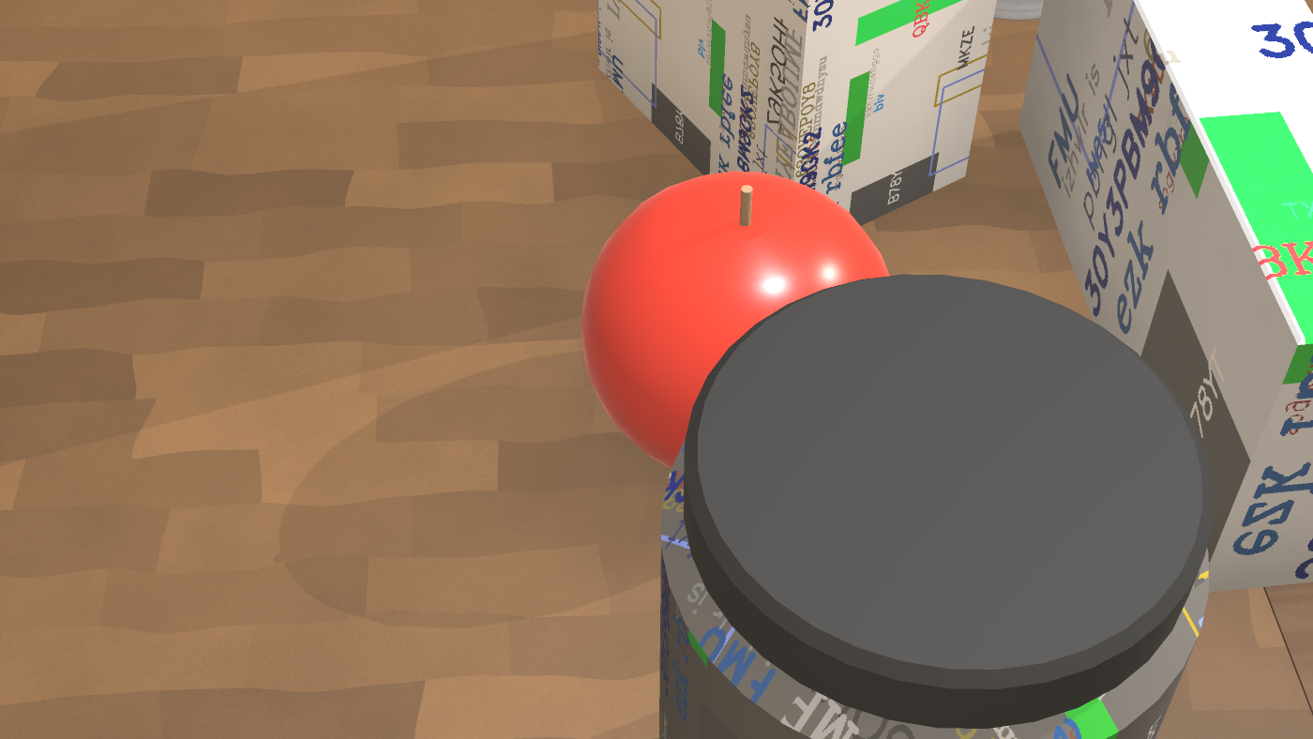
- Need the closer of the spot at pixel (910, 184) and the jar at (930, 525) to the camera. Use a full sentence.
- Between the spot at pixel (910, 184) and the jar at (930, 525), the one closer to the camera is the jar at (930, 525).
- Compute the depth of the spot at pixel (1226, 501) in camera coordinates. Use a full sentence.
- The spot at pixel (1226, 501) is at a depth of 15.5 in.
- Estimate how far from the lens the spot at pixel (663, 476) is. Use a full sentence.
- From where the picture was taken, the spot at pixel (663, 476) is about 17.3 in away.
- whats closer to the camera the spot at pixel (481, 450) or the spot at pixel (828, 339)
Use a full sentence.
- Between the spot at pixel (481, 450) and the spot at pixel (828, 339), the one closer to the camera is the spot at pixel (828, 339).
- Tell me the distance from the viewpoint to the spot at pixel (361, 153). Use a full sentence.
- The camera depth at the spot at pixel (361, 153) is 20.3 in.
